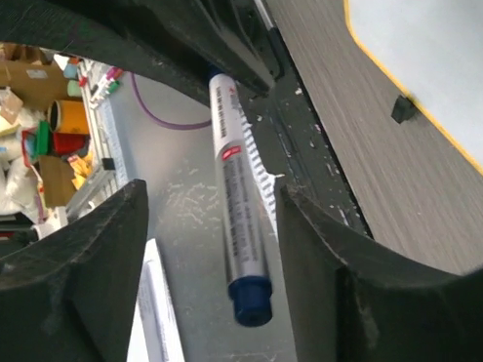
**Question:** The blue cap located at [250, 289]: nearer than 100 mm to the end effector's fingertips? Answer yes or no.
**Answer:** Yes

